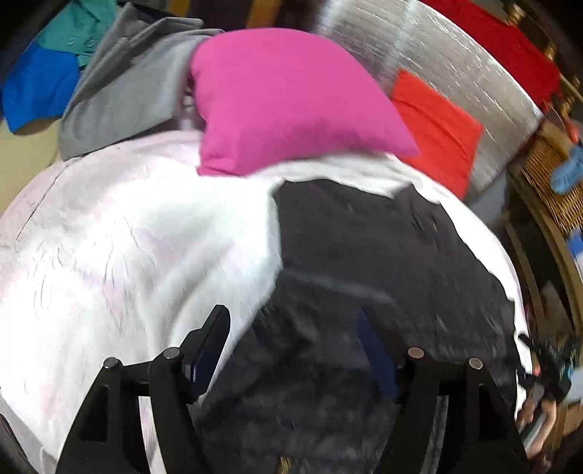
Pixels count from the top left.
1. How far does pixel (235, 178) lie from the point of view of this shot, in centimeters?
29.2 cm from the camera.
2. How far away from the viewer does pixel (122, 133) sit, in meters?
Somewhere near 0.265 m.
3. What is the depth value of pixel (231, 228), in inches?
9.8 in or so.
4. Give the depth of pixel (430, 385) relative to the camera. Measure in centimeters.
Close to 5.2 cm.
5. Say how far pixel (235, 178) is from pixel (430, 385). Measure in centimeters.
~30.6 cm
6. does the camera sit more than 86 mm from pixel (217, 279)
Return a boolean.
true
